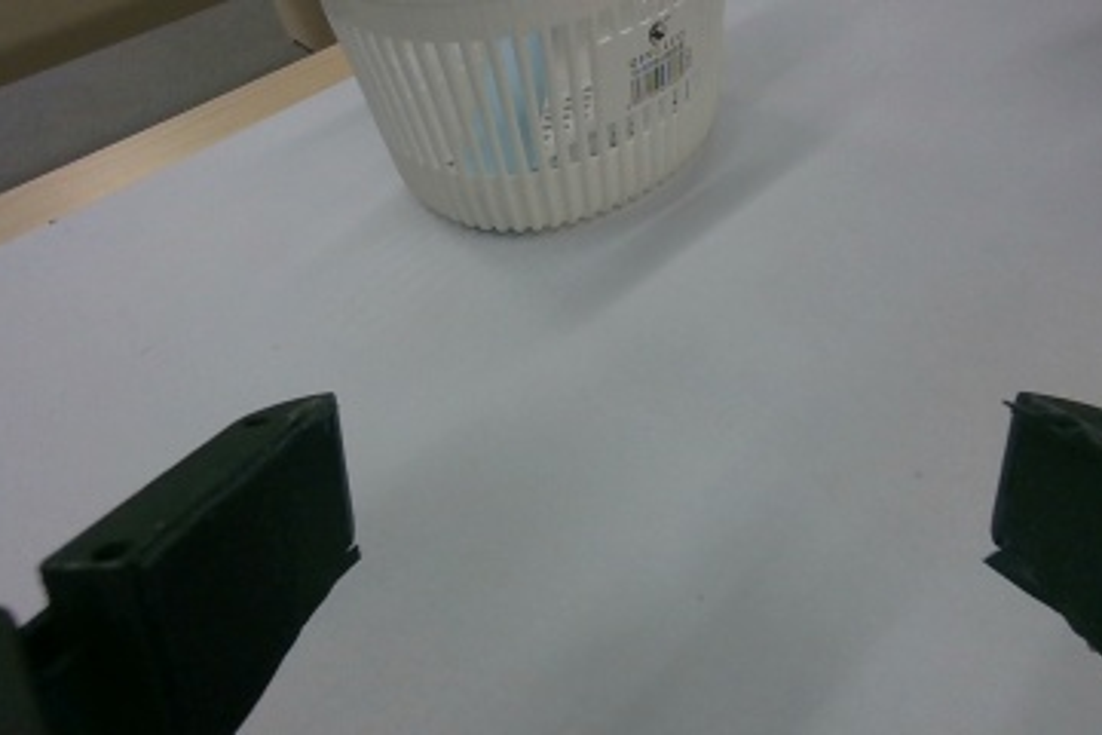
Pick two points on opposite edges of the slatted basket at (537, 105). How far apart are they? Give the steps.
True size ≈ 13.6 cm
Edges: (374, 116), (711, 116)
Size in the image = 711 − 374 = 337 px
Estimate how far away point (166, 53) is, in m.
1.886
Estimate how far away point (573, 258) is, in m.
0.264
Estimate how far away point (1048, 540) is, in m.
0.073
